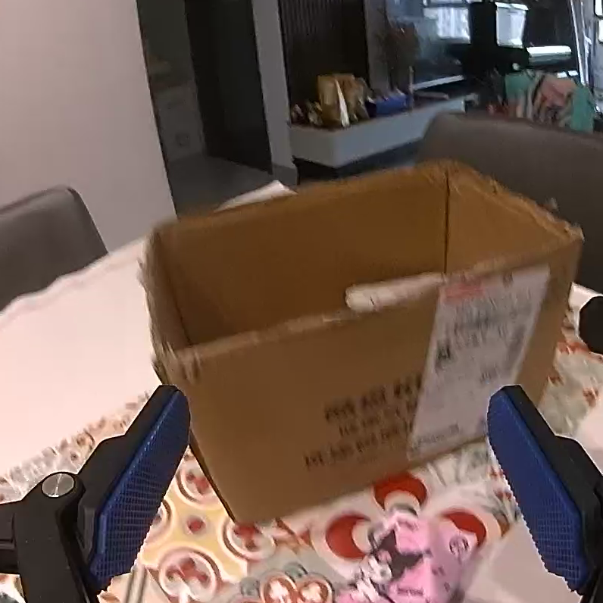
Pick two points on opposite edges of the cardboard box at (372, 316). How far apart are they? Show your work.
Actual size: about 19.8 cm
Endpoints: (338, 182), (410, 464)
Apparent size = sqrt((410 - 338)^2 + (464 - 182)^2) = 291 px
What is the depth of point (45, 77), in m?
1.041
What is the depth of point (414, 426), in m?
0.256
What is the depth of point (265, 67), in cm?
258.9
